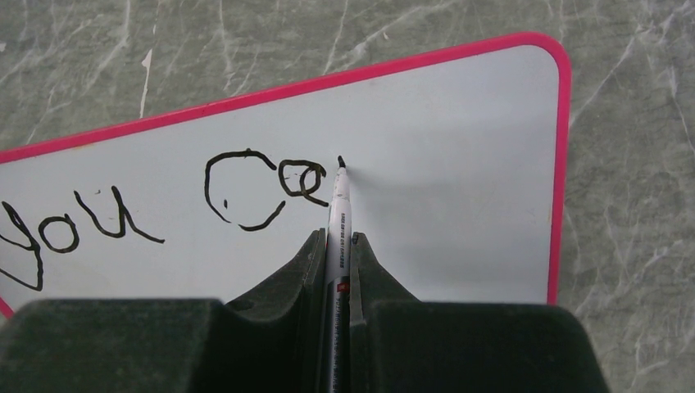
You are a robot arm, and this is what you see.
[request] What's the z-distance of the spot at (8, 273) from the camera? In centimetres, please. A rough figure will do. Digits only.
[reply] 21
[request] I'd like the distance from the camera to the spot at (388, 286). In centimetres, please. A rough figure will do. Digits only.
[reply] 9
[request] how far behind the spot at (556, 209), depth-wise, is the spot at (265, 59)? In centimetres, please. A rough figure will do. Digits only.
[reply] 17
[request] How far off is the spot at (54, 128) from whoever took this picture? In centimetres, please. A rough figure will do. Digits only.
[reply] 38
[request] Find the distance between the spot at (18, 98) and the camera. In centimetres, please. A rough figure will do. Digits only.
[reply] 39
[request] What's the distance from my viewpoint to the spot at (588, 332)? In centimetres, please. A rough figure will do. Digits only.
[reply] 32
